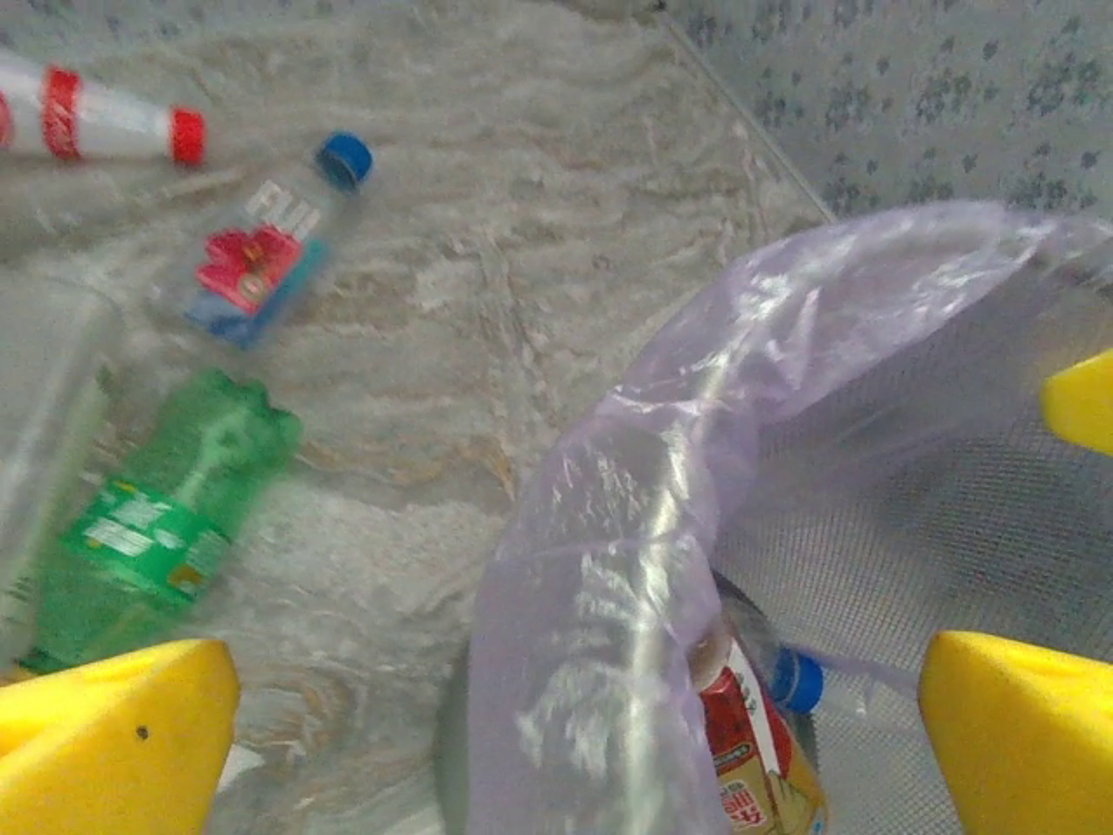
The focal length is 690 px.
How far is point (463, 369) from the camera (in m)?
0.426
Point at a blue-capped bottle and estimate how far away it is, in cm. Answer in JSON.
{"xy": [253, 260], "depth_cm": 34.7}
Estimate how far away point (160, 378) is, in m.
0.361
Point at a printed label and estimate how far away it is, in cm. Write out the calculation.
Pixel: (133, 529)
Opposite edges: (90, 506), (213, 575)
Apparent size = √((213 - 90)² + (575 - 506)²) = 141 px
Real size ≈ 5.6 cm
Distance from the camera = focal length × real size / apparent size = 690 × 5.6 / 141 = 27.4 cm
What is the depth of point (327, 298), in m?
0.413
